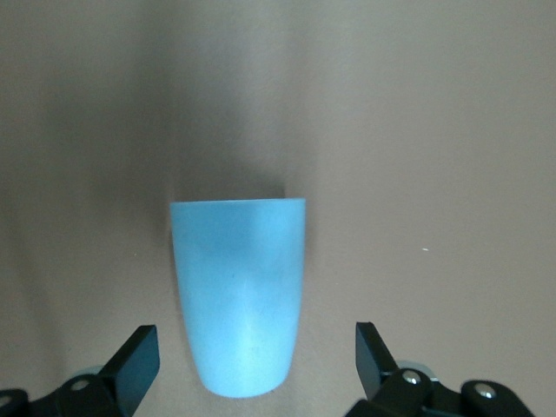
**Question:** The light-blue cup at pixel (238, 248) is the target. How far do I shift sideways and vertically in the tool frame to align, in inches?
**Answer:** 0.4 left, 1.6 up

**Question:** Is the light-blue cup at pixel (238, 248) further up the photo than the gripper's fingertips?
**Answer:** yes

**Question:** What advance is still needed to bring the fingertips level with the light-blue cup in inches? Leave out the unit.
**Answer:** 0.3

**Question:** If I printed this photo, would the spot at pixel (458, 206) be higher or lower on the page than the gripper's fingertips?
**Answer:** higher

